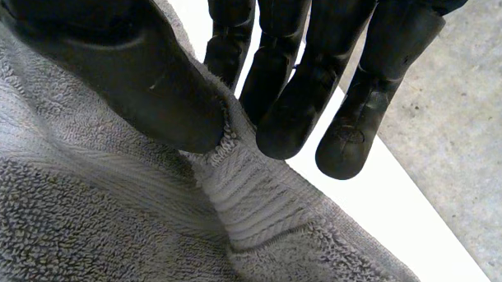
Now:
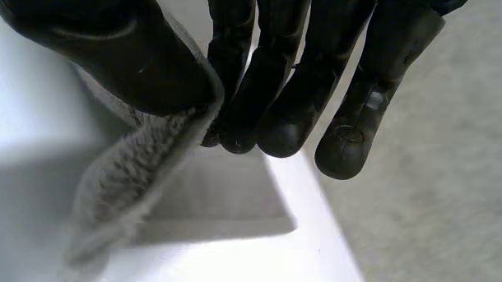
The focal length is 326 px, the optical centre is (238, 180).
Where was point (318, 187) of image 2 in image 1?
[410, 178]
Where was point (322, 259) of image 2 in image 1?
[435, 257]
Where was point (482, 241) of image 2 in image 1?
out of view
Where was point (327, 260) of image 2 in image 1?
[441, 257]
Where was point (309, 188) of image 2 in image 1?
[401, 182]
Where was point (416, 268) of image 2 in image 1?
out of view
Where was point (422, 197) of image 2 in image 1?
out of view
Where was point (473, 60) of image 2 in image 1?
out of view
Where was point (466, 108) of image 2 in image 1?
out of view
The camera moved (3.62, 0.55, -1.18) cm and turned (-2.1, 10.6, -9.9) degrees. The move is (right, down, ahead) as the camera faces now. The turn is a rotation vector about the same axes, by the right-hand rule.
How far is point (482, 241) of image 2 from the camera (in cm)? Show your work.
Same point in image 1: out of view, so can't triangulate
Estimated depth ≈ 52.8 cm
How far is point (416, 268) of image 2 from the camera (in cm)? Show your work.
Same point in image 1: out of view, so can't triangulate
Estimated depth ≈ 58.2 cm
